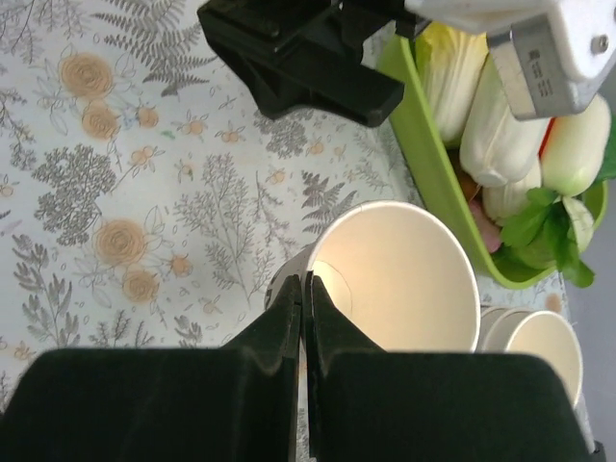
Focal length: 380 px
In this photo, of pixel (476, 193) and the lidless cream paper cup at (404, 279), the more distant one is pixel (476, 193).
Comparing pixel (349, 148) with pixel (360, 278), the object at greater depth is pixel (349, 148).
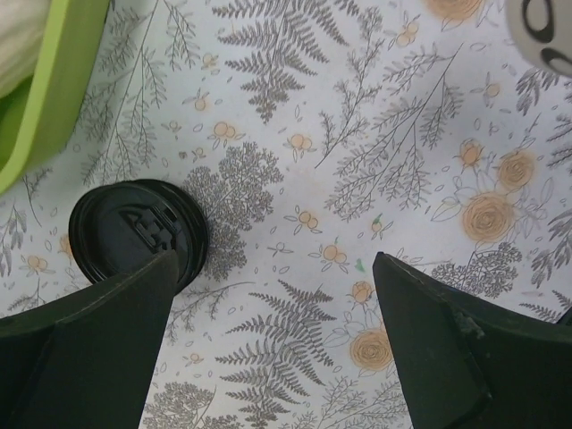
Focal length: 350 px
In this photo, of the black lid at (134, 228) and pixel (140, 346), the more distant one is the black lid at (134, 228).
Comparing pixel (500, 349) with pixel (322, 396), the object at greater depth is pixel (322, 396).
